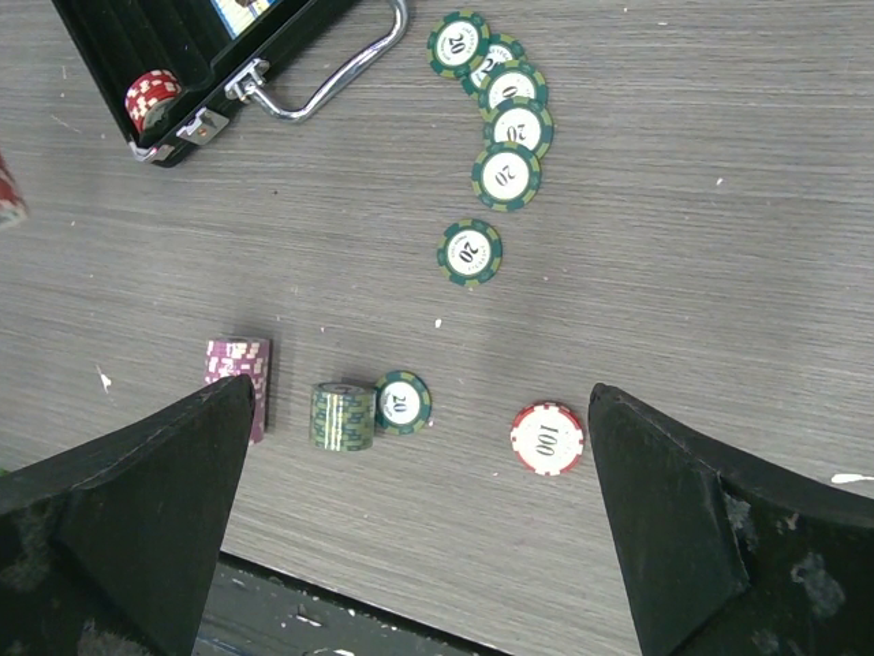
**Question:** what depth is the green chip seen at column 459, row 40 at
Use cm. Roughly is fine. Just the number.
**Answer:** 35

**Question:** Is the target, the red-and-white chip seen at column 546, row 436, left or right of where the fingers are?
**Answer:** right

**Question:** Which way, and how far, should the hand shift sideways to be centered on the green chip seen at column 459, row 40? Use cm. Roughly is fine.
**Answer:** right: 2

